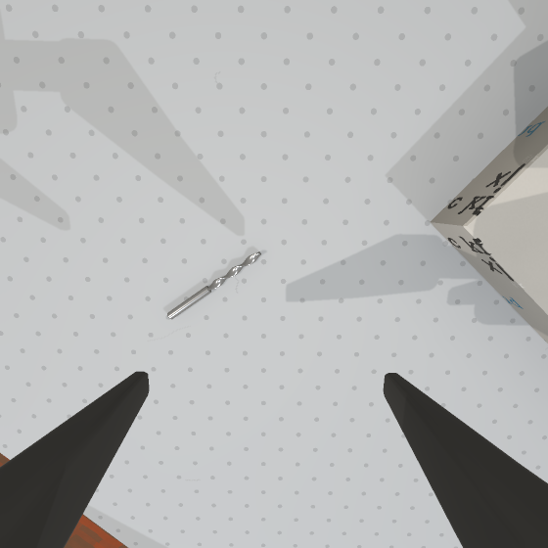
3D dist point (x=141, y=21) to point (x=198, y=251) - 9.4 cm
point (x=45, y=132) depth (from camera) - 13.5 cm
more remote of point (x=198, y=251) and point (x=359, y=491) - point (x=359, y=491)
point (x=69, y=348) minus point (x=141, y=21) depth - 3.0 cm
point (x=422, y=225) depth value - 14.2 cm
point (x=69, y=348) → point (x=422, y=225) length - 17.8 cm
